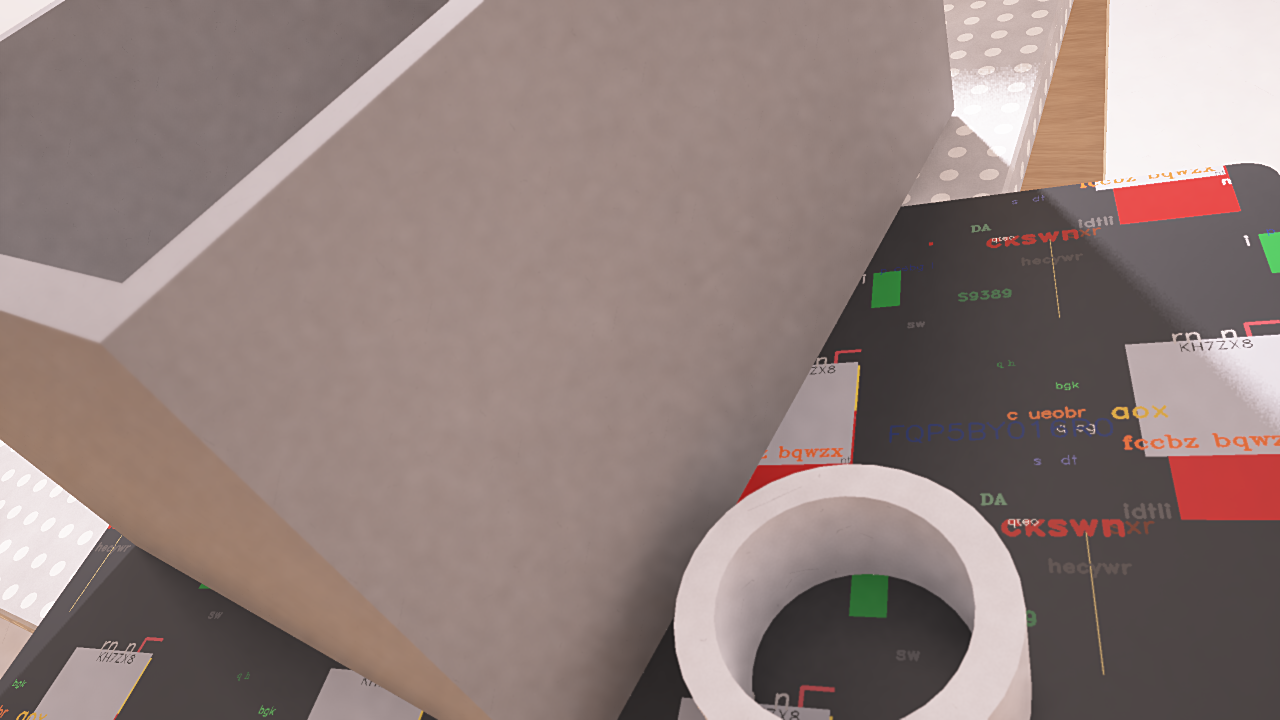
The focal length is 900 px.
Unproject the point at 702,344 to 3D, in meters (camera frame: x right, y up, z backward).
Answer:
(0.022, 0.006, -0.319)

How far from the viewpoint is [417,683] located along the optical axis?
286 mm

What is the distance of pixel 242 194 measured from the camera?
17.9 cm

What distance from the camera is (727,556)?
28.8 centimetres

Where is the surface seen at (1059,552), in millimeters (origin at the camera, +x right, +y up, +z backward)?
(142, -65, -303)

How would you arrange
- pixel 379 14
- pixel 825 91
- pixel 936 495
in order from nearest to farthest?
pixel 936 495 → pixel 825 91 → pixel 379 14

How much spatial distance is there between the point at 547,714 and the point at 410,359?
0.435ft

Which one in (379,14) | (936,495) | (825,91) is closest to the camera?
(936,495)

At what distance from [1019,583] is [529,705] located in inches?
5.80

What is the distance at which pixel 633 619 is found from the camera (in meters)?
0.31

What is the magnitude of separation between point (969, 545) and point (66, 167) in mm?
406

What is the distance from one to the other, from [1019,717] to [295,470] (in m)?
0.21

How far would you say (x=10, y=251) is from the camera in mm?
390

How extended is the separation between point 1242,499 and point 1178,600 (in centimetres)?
4.5

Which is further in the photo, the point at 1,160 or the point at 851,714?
the point at 1,160

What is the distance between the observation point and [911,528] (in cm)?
28.5

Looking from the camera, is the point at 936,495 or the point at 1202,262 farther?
the point at 1202,262

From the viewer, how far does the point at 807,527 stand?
30.1 centimetres

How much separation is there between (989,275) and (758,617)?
194 millimetres

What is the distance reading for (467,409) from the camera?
22.9cm

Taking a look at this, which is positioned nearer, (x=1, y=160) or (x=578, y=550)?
(x=578, y=550)

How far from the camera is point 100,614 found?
1.447 ft

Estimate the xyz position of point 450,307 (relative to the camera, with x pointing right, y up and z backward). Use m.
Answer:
(-0.046, 0.013, -0.219)
